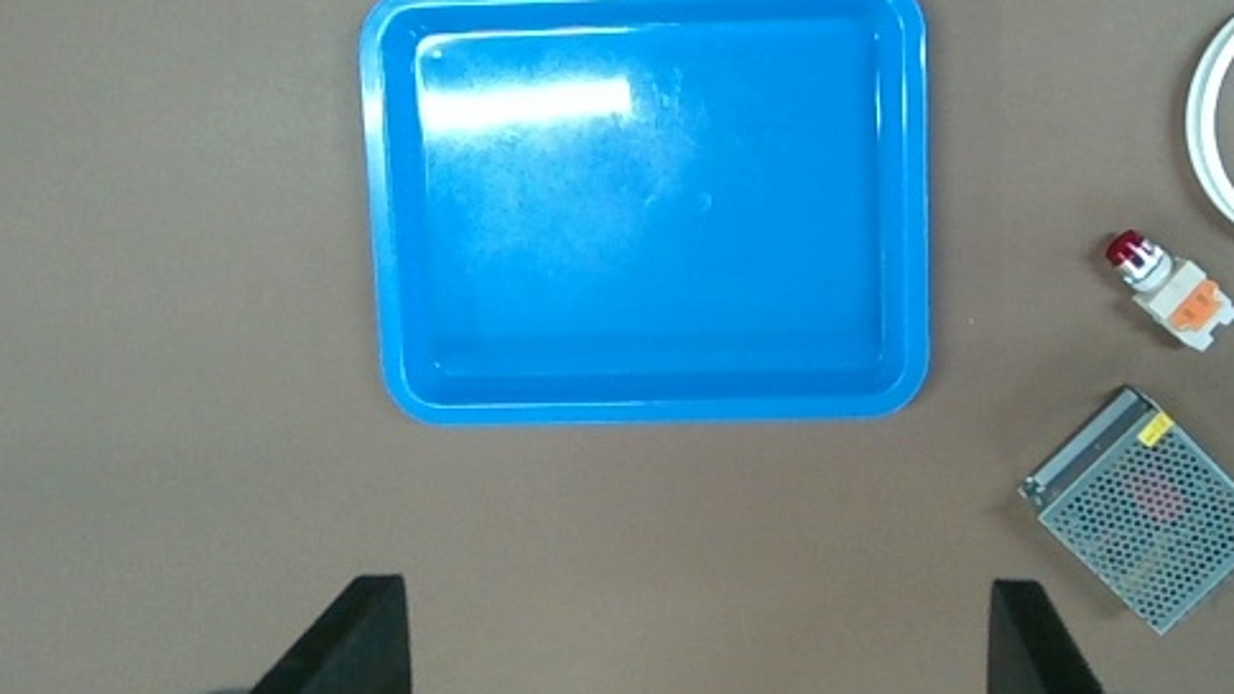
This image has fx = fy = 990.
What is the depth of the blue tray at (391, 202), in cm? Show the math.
True span: about 33.8 cm
Edges: (369, 208), (930, 192)
Span in pixels = sqrt((930 - 369)^2 + (208 - 192)^2) = 561 px
Depth = focal length * true span / span in pixels = 990 * 33.8 / 561 = 59.6 cm
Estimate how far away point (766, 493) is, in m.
0.638
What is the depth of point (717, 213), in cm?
61.8
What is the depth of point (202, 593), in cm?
65.3
